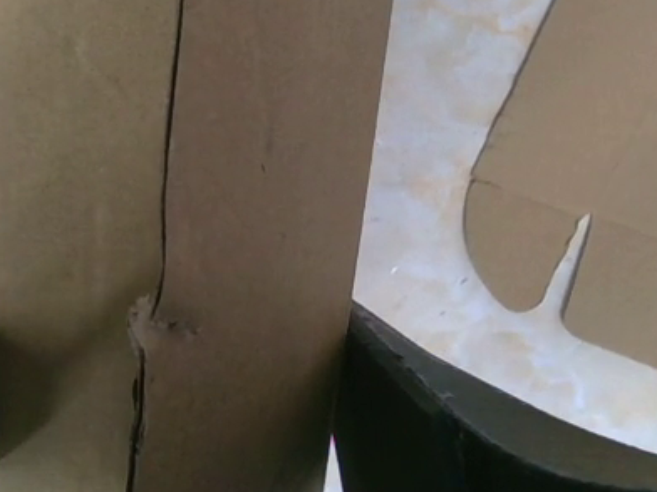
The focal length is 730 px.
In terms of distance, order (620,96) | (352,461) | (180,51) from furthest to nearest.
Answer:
1. (620,96)
2. (352,461)
3. (180,51)

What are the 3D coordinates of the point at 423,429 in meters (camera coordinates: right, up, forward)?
(0.011, -0.023, 0.094)

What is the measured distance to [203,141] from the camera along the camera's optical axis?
9.3 centimetres

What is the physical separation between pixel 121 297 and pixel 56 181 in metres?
0.019

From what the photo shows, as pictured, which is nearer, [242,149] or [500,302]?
[242,149]

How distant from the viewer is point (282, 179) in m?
0.103

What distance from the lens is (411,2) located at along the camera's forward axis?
0.318 meters

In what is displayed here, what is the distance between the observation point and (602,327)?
1.254 ft

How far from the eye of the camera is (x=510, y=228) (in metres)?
0.359

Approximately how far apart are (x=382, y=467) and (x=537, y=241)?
0.270 m

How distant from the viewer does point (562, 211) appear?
36.1 cm

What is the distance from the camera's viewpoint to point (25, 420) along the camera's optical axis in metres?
0.111

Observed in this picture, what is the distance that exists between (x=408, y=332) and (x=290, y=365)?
25.9 centimetres

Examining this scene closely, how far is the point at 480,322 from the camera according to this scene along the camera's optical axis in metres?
0.375

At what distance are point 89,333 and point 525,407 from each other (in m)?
0.059

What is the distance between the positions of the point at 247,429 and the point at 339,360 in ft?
0.070

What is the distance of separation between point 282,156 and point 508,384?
1.026ft

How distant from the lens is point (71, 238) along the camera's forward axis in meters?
0.097

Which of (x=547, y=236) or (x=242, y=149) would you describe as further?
(x=547, y=236)

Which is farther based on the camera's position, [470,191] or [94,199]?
[470,191]

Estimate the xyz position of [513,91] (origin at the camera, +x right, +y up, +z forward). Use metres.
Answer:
(0.079, 0.069, 0.338)

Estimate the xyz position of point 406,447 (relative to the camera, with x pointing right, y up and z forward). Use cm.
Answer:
(1.0, -2.6, 10.0)

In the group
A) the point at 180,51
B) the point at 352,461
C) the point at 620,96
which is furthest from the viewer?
the point at 620,96
